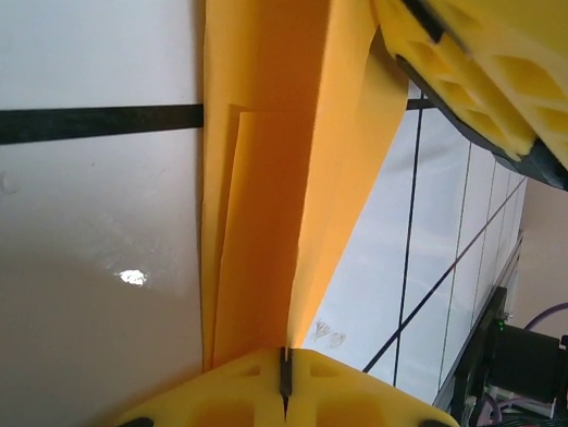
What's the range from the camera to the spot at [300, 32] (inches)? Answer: Maybe 2.8 inches.
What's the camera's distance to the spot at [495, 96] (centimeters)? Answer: About 8.2 centimeters from the camera.
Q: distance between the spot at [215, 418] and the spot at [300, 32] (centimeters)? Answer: Approximately 6.6 centimeters.
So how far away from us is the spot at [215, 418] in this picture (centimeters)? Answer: Looks like 7.3 centimeters.
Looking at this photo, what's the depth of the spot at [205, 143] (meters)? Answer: It's roughly 0.075 meters from the lens.
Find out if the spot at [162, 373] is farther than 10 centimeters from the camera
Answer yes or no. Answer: No
